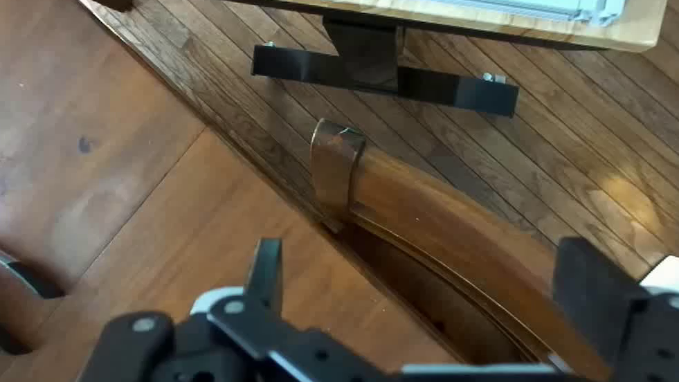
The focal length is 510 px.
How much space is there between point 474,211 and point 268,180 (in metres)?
0.263

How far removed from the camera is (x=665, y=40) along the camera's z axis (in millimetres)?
1208

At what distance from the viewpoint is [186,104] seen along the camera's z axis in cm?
56.1

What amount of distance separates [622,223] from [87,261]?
3.832ft

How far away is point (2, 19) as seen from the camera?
58.4 centimetres

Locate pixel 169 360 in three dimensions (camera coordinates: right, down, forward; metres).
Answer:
(-0.036, 0.036, 0.106)

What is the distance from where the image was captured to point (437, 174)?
128.7 cm

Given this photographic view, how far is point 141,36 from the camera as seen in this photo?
4.525 feet

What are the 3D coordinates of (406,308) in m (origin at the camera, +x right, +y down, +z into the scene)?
(0.070, 0.124, 0.534)

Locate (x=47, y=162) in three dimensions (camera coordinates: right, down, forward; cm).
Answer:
(-34.1, -3.3, 58.2)

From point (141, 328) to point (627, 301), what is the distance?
11.4cm

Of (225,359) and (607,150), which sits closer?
(225,359)

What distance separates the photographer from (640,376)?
0.087 metres

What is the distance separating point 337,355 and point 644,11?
17.23 inches

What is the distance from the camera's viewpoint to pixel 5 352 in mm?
594

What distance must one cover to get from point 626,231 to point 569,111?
1.040 ft

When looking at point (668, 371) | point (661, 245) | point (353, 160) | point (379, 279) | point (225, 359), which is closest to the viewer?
point (668, 371)

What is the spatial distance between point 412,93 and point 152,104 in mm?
784

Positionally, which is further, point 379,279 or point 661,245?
point 661,245

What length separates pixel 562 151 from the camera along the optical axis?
1247mm

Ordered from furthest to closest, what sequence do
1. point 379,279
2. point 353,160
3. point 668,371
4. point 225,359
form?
1. point 379,279
2. point 353,160
3. point 225,359
4. point 668,371

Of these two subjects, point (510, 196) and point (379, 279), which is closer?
point (379, 279)

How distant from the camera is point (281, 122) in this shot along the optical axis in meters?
1.335
